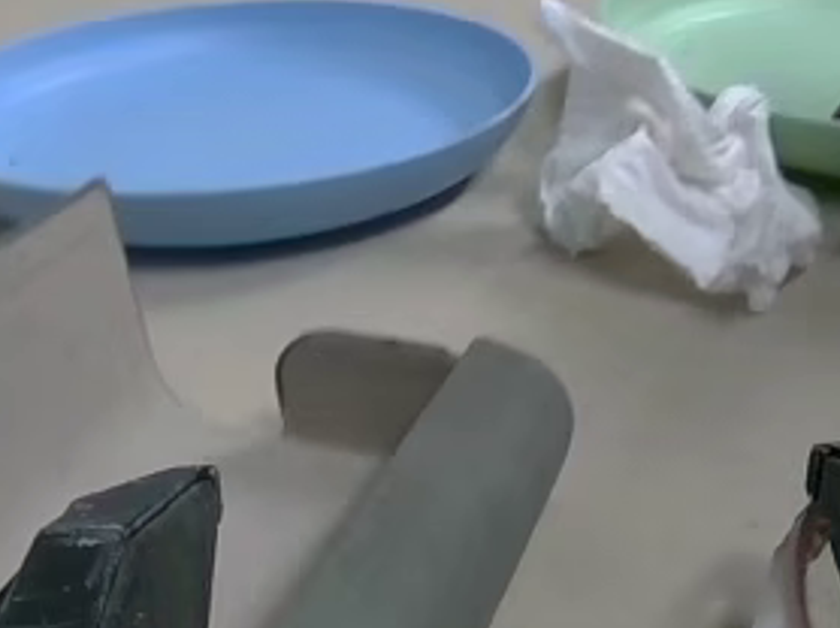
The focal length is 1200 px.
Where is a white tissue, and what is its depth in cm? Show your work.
Position in the image: (648, 161)
Opposite edges: (560, 125), (816, 240)
Apparent size = √((816 − 560)² + (240 − 125)²) = 281 px
Physical size ≈ 7.3 cm
Distance = focal length × physical size / apparent size = 1200 × 7.3 / 281 = 31.2 cm
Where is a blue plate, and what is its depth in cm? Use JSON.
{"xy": [64, 116], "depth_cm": 39.8}
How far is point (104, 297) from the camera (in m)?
0.22
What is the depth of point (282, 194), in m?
0.30
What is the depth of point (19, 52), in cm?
42.9
